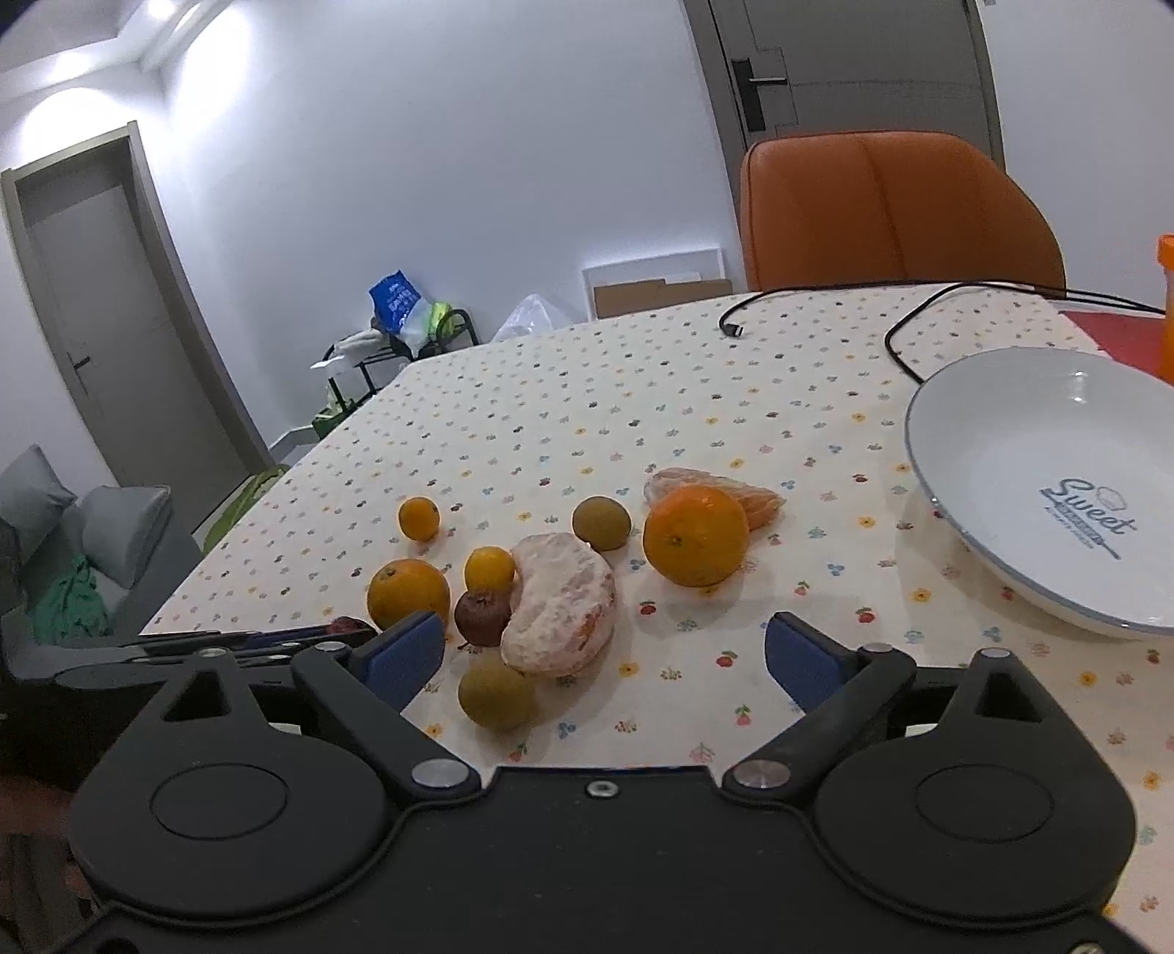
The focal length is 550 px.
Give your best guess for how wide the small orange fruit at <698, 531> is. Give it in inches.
1.7

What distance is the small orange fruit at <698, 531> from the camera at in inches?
8.2

